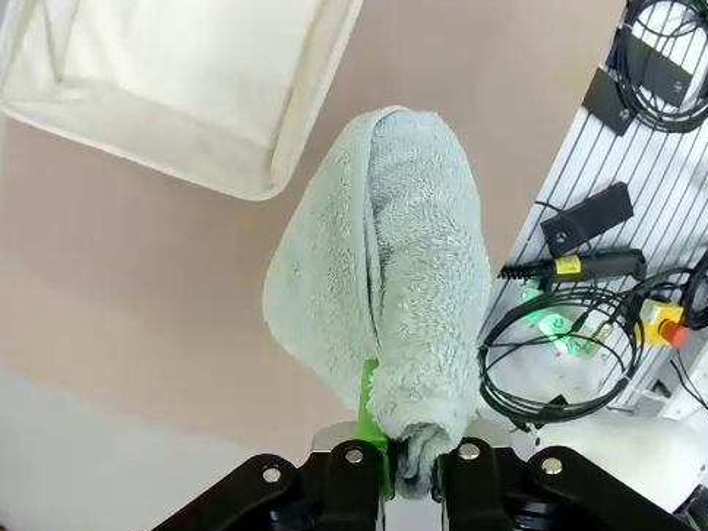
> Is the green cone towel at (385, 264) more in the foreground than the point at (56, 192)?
yes
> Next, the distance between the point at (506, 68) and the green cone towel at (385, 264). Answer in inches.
17.0 in
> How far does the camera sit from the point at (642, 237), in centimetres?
78.2 cm
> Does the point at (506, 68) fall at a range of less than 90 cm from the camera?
yes
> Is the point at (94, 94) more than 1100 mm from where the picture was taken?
no
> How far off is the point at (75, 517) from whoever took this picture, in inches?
76.5 in
